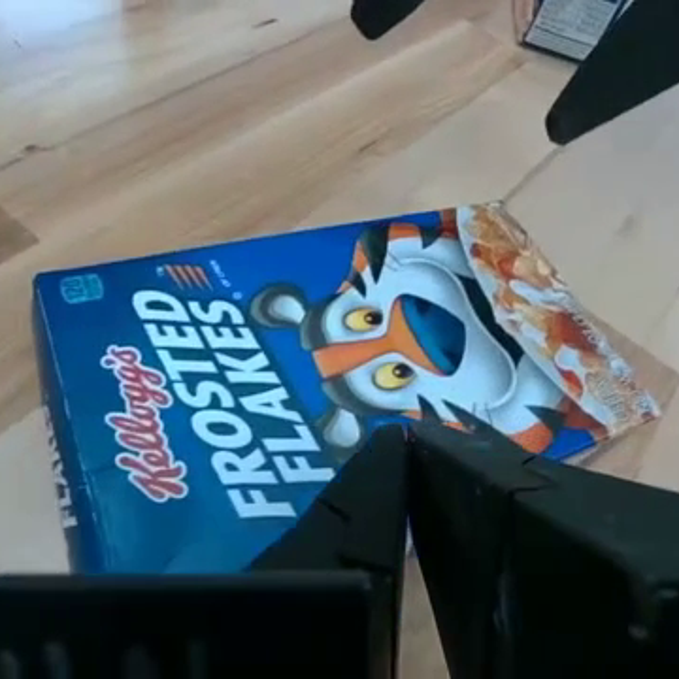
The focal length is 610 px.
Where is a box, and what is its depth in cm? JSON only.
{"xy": [234, 351], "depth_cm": 12.0}
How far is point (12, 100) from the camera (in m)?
0.216
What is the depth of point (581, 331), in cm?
14.9
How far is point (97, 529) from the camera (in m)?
0.097
